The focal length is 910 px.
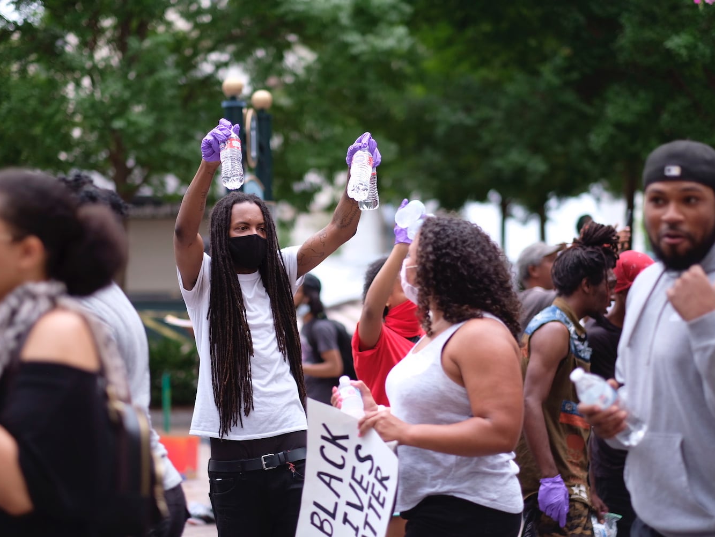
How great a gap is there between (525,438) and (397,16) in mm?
11834

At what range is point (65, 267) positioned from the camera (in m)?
2.13

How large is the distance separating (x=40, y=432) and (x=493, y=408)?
58.7 inches

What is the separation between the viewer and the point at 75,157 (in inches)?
555

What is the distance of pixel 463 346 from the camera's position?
9.82 feet

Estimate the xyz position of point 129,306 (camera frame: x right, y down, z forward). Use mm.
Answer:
(-742, 123, 2970)

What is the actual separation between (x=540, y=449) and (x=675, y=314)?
5.35 feet

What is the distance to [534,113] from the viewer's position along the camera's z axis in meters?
15.9

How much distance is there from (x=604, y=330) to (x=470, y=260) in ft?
6.21

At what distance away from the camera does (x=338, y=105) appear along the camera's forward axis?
1644 centimetres

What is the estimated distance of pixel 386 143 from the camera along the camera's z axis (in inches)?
628

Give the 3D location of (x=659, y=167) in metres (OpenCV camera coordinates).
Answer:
(0.85, -0.28, 2.56)

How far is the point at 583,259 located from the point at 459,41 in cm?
1389

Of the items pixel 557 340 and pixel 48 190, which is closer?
pixel 48 190

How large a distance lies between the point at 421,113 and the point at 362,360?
46.6 feet

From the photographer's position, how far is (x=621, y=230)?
5.82 metres

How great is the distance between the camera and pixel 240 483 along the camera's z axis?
3830 mm

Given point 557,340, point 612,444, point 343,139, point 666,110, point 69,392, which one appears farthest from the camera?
point 343,139

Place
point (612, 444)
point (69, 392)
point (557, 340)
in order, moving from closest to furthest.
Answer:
1. point (69, 392)
2. point (612, 444)
3. point (557, 340)

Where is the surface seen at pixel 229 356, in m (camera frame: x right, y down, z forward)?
(-0.55, 0.38, 3.91)

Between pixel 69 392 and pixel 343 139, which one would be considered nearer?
pixel 69 392

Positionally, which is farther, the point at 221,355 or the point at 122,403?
the point at 221,355

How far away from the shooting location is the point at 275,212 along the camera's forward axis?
10.9 m
